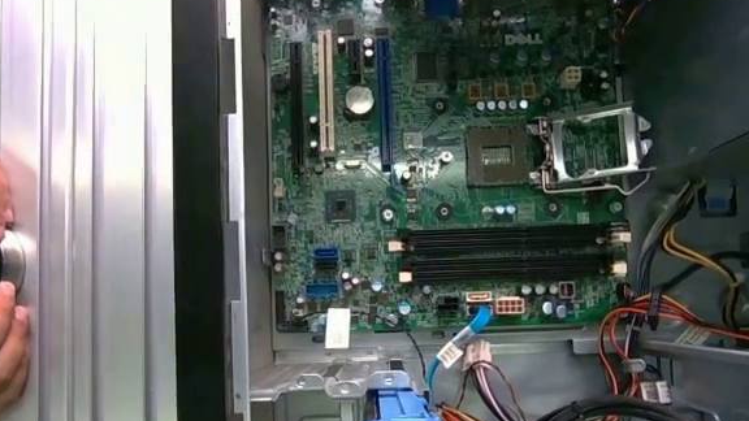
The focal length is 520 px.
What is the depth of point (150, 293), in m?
0.376
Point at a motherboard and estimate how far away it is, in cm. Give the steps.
Location: (418, 216)
Edges: (443, 14), (450, 324)
Apparent span = sqrt((450 - 443)**2 + (324 - 14)**2) = 310 px
Actual span ~ 21.9 cm
Depth = focal length * actual span / apparent span = 520 * 21.9 / 310 = 36.7 cm
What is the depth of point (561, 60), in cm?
35.8
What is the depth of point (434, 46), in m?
0.361
